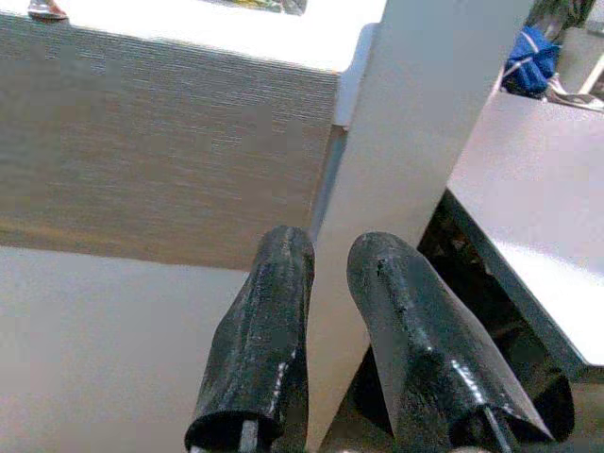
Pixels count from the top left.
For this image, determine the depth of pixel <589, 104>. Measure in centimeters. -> 98.8 cm from the camera.
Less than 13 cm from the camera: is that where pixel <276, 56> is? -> No
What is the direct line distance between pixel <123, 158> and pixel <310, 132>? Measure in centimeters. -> Looks like 14.0 cm.
